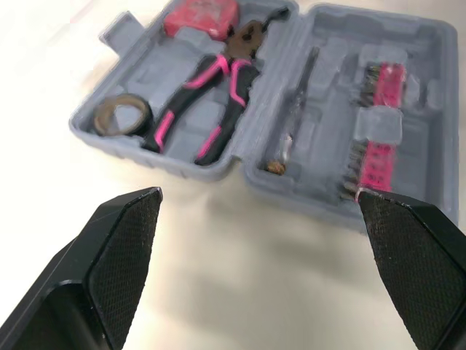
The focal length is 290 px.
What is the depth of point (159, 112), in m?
0.20
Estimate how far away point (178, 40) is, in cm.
25.2
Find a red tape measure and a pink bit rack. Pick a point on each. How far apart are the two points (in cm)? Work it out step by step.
Red tape measure: at (201, 15), depth ≈ 25.8 cm
Pink bit rack: at (377, 168), depth ≈ 17.1 cm
Offset across the image ≈ 18.1 cm
Depth offset = 25.8 - 17.1 = 8.7 cm
Total distance = sqrt(offset across the image^2 + depth offset^2) = sqrt(18.1^2 + 8.7^2) = 20.1 cm
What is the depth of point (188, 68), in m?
0.24
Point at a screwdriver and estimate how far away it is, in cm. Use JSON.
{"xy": [301, 95], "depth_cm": 21.1}
